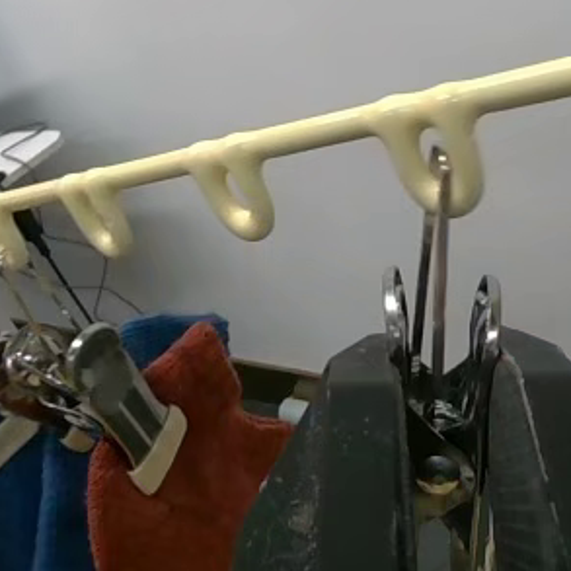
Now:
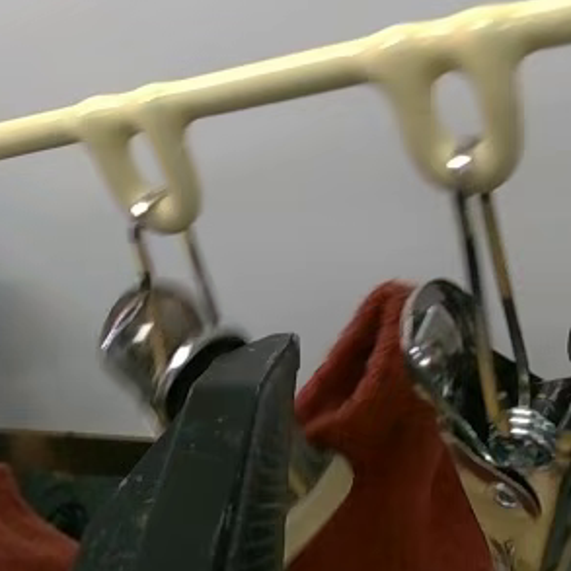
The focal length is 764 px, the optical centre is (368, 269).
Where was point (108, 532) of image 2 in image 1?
on the gripper
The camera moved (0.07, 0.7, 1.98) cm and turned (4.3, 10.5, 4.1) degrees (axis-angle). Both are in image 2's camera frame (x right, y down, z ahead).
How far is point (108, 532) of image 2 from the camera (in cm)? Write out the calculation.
In image 1: it moves with the camera, so can't triangulate
Estimated depth ≈ 6.7 cm
